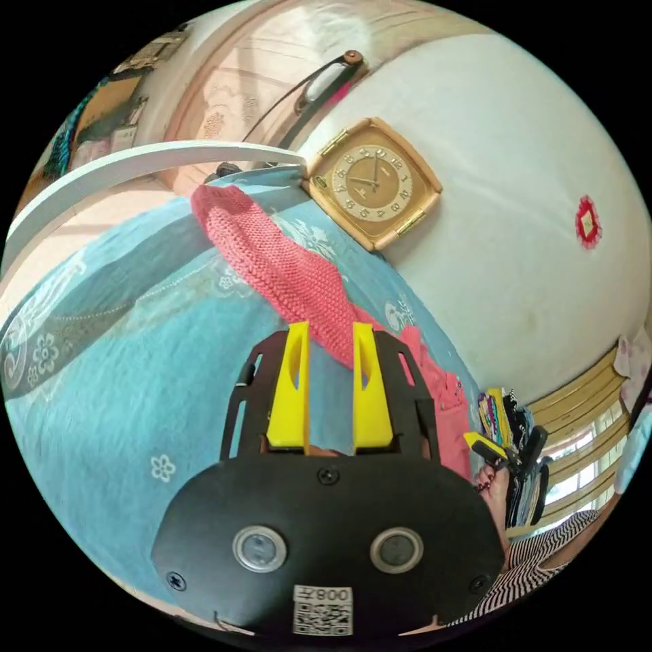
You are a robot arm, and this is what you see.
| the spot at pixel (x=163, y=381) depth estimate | 6 inches |
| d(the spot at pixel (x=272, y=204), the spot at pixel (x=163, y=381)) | 19 inches |
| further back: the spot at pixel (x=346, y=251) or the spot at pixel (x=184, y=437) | The spot at pixel (x=346, y=251) |
